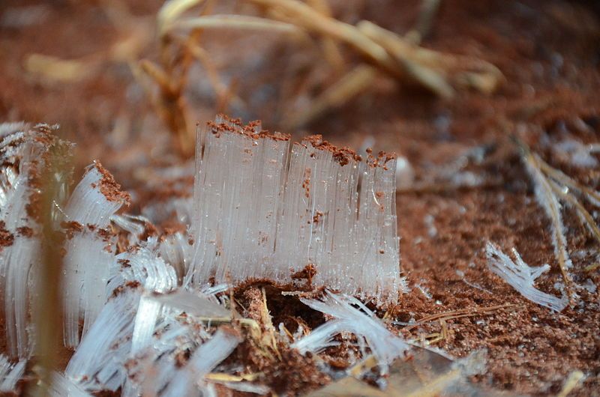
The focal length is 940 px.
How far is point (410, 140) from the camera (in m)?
0.279
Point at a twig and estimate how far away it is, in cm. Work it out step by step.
Pixel: (460, 314)
Endpoints: (404, 329), (518, 305)
Apparent size = sqrt((518 - 404)^2 + (329 - 305)^2) = 116 px
Physical size ≈ 2.3 cm
Depth = focal length * physical size / apparent size = 940 * 2.3 / 116 = 18.6 cm
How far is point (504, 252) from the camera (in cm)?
20.2
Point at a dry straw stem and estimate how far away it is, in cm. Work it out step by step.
Pixel: (554, 219)
Endpoints: (523, 144), (572, 298)
Apparent size = sqrt((572 - 523)^2 + (298 - 144)^2) = 162 px
Physical size ≈ 3.7 cm
Depth = focal length * physical size / apparent size = 940 * 3.7 / 162 = 21.5 cm
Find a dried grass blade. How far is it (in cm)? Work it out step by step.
Pixel: (236, 24)
Endpoints: (175, 22), (302, 30)
Apparent size = sqrt((302 - 175)^2 + (30 - 22)^2) = 127 px
Physical size ≈ 3.3 cm
Depth = focal length * physical size / apparent size = 940 * 3.3 / 127 = 24.4 cm
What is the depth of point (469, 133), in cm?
27.2
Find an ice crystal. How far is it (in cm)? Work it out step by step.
Pixel: (293, 211)
Endpoints: (196, 184), (398, 241)
Apparent size = sqrt((398 - 196)^2 + (241 - 184)^2) = 210 px
Physical size ≈ 4.1 cm
Depth = focal length * physical size / apparent size = 940 * 4.1 / 210 = 18.4 cm
